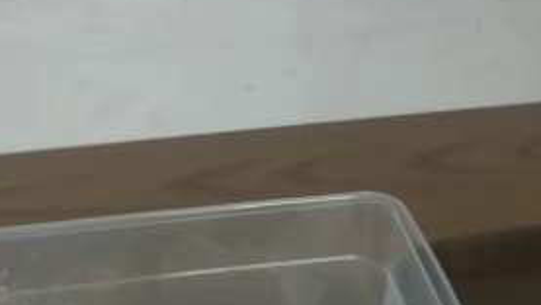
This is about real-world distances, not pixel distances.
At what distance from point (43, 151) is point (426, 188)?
1.193 ft

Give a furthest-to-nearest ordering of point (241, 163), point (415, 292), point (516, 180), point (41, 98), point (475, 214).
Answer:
1. point (41, 98)
2. point (241, 163)
3. point (516, 180)
4. point (475, 214)
5. point (415, 292)

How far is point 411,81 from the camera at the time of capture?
24.59 inches

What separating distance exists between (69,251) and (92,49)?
0.336m

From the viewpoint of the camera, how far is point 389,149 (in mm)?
570

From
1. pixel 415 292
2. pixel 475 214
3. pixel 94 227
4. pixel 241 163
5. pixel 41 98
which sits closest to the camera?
pixel 415 292

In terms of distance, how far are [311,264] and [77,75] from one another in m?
0.376

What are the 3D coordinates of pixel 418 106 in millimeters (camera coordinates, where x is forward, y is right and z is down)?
(635, 148, -45)

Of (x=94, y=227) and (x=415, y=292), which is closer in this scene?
(x=415, y=292)

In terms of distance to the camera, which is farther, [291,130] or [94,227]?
[291,130]

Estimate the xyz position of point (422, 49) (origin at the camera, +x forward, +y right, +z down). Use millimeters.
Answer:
(613, 146, -96)

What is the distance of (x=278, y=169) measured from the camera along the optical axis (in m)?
0.551

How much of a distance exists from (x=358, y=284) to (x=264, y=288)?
0.047 meters

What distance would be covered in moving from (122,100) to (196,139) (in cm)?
7.7

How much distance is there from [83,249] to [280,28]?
0.355 m

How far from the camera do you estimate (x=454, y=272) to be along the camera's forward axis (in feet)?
1.293

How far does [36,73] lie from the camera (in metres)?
0.599

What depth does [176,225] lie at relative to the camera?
294mm

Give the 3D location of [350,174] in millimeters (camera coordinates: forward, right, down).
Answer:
(532, 68, 20)

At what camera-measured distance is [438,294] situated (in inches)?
9.16

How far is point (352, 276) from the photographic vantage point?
305 millimetres

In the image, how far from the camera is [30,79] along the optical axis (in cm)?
60.1

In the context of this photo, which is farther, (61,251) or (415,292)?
(61,251)
